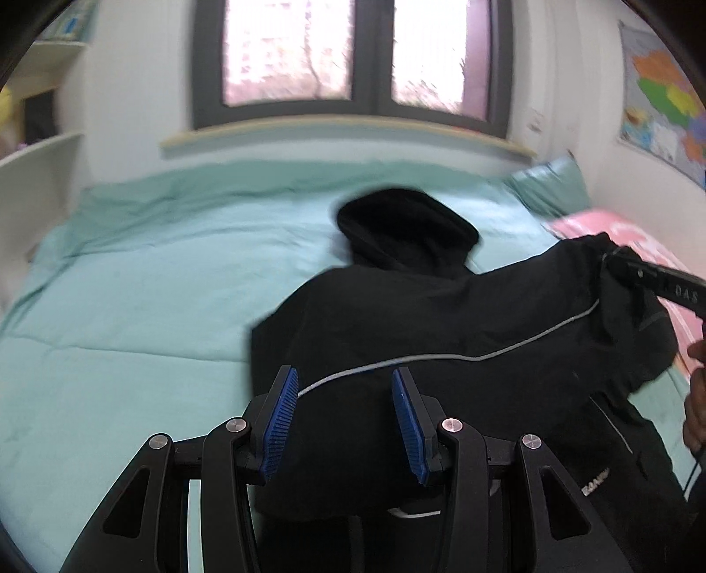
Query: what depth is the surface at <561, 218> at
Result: 67.4 cm
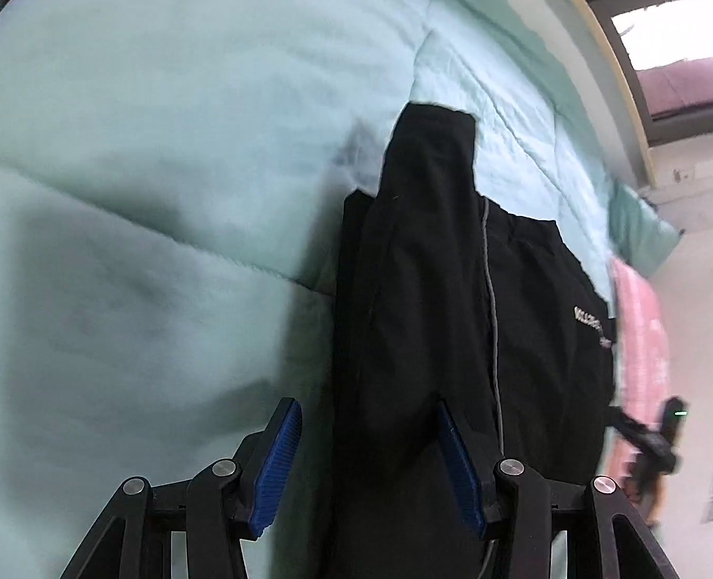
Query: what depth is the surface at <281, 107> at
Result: 14.2 cm
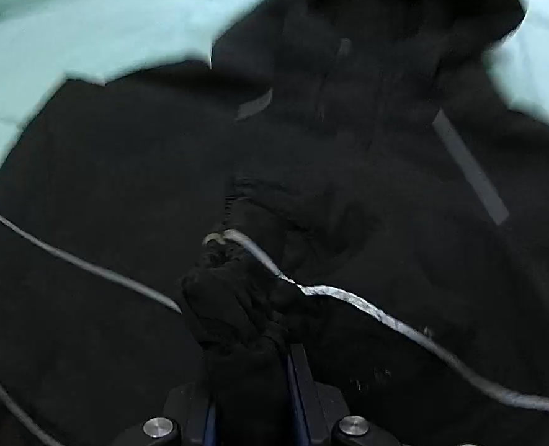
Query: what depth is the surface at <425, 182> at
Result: 20.4 cm
